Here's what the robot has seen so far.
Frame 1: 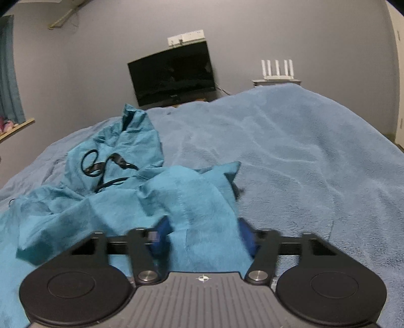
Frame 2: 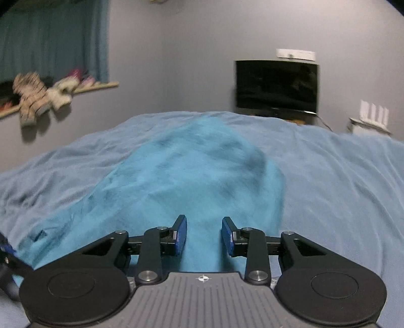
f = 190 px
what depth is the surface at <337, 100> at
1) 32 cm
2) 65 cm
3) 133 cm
3
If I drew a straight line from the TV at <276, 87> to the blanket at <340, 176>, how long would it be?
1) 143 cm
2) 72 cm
1
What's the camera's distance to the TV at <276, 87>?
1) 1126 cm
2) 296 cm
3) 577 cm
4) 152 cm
4
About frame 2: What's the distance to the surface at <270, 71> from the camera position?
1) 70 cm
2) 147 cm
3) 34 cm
2
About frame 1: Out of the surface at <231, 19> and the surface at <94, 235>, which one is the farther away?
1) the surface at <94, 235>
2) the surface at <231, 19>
2
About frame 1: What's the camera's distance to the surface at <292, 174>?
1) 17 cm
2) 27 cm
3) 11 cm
2
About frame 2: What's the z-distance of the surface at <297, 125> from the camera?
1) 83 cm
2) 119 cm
1
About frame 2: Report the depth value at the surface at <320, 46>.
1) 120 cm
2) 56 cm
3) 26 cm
1
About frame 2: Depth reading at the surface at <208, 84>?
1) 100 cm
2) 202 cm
2
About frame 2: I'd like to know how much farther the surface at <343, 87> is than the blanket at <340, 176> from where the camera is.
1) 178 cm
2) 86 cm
2
